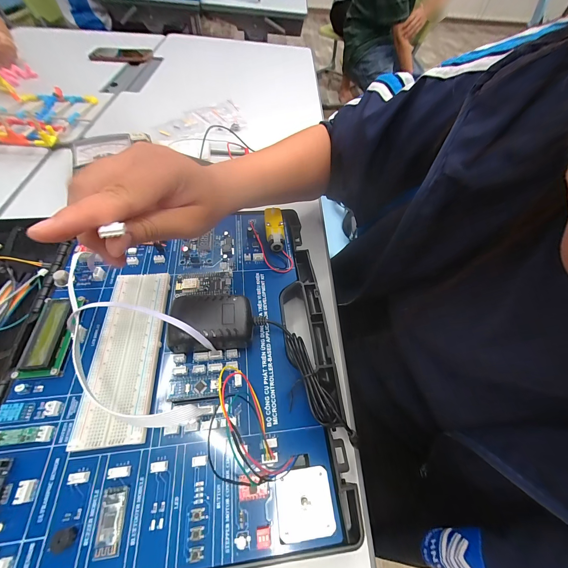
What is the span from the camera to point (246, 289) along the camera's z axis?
29.7 centimetres

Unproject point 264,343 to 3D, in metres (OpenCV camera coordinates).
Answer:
(-0.020, 0.061, 0.265)

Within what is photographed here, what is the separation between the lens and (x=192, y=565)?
17.4 centimetres

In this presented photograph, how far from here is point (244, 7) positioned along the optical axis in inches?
39.79

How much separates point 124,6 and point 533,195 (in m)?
1.68

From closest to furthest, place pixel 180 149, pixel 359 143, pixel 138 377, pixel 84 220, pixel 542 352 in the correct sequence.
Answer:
pixel 84 220
pixel 542 352
pixel 138 377
pixel 359 143
pixel 180 149

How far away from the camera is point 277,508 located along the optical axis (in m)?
0.20

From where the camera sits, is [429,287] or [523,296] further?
[429,287]

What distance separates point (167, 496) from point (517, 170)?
1.065ft

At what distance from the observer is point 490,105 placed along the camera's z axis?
15.9 cm

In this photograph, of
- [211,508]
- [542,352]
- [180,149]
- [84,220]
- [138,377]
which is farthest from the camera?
[180,149]

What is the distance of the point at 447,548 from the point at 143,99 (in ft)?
3.89

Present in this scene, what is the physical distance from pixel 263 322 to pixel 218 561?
0.579ft

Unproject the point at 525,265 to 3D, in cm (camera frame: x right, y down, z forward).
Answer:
(15.5, -1.2, 16.4)

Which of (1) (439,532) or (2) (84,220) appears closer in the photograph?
(2) (84,220)

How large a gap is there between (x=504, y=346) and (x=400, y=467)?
227 millimetres

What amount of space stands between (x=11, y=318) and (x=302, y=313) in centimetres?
31.8

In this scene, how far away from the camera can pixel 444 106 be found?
7.74 inches

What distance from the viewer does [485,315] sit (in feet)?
0.63

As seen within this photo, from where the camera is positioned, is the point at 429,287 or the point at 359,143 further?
the point at 359,143

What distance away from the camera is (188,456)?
0.682 feet

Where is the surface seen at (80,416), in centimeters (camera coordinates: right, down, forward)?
(-16.5, 10.8, 20.8)

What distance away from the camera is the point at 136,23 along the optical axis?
1.16 meters
